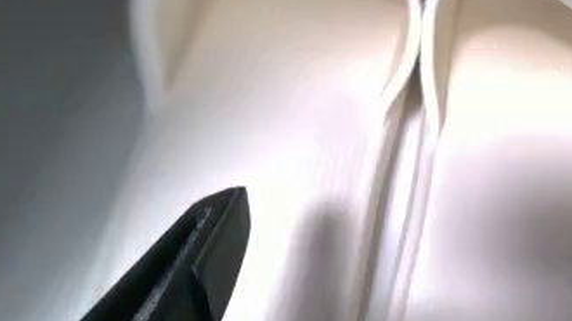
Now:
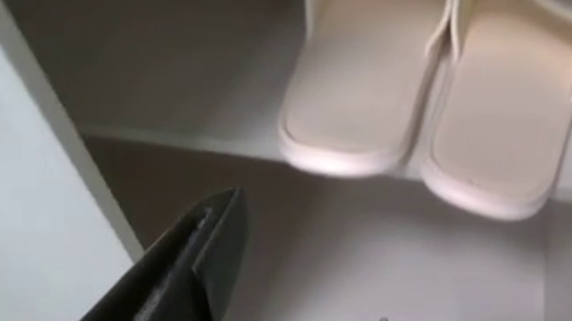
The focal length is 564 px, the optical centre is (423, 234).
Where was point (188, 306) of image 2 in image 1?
on the gripper
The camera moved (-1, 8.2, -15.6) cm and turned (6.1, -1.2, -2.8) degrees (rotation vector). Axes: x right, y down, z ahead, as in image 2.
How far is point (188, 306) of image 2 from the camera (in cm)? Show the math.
Match in image 1: it moves with the camera, so can't triangulate
Depth by eye ≈ 9.4 cm
